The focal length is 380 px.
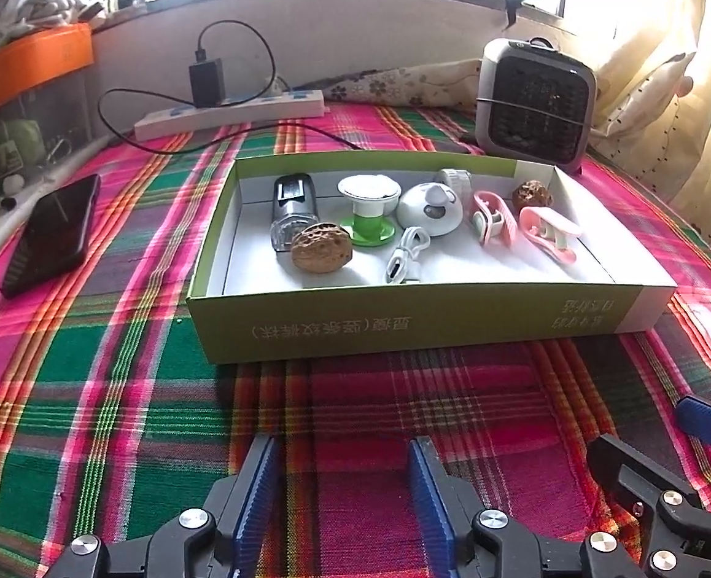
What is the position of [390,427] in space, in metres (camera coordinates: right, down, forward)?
(0.013, 0.049, 0.128)

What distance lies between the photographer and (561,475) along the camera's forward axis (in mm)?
113

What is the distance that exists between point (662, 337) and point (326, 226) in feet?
0.678

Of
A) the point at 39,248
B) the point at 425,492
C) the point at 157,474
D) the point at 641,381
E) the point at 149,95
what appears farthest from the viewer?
the point at 149,95

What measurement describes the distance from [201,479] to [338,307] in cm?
7.7

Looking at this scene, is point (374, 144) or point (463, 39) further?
point (463, 39)

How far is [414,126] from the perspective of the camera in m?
0.436

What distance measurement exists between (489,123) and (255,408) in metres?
0.338

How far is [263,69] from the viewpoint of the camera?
51.0 cm

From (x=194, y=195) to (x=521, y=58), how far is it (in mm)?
316

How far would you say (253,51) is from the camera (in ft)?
1.610

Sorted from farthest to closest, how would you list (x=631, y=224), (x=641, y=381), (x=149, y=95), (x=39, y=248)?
1. (x=149, y=95)
2. (x=631, y=224)
3. (x=39, y=248)
4. (x=641, y=381)

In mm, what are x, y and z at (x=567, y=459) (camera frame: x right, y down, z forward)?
(82, 61, 118)

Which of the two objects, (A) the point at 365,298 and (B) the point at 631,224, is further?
(B) the point at 631,224

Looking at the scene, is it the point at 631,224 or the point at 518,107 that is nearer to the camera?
the point at 631,224

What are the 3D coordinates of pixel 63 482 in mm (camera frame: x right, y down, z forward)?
(-113, 69, 99)

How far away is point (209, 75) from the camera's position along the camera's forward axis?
16.18 inches

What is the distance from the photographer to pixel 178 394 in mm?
136

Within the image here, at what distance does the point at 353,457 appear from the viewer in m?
0.119

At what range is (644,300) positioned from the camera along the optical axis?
0.154 meters

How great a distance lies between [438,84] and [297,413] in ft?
1.682

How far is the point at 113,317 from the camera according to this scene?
0.168 metres

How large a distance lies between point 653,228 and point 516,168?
18.3 cm
